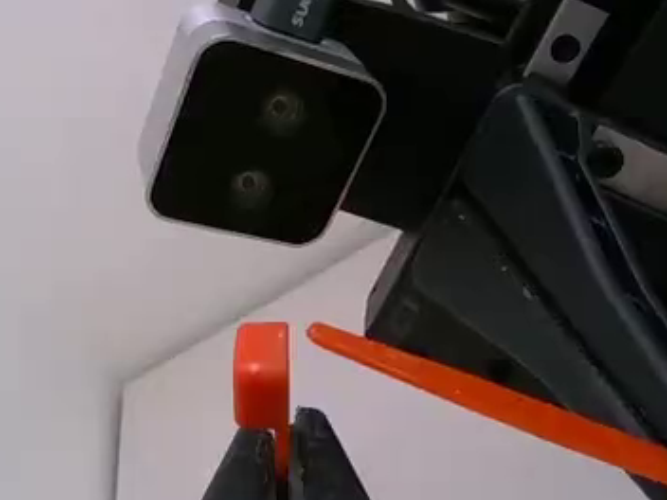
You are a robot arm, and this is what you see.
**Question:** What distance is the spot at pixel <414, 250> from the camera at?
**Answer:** 16.3 cm

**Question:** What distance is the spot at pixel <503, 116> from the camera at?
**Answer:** 14.1 cm

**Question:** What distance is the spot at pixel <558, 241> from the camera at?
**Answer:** 12.1 cm

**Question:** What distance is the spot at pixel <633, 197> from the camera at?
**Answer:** 14.3 cm

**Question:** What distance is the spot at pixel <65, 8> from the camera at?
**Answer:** 78.0 cm

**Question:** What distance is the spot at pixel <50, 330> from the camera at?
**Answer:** 91.3 cm

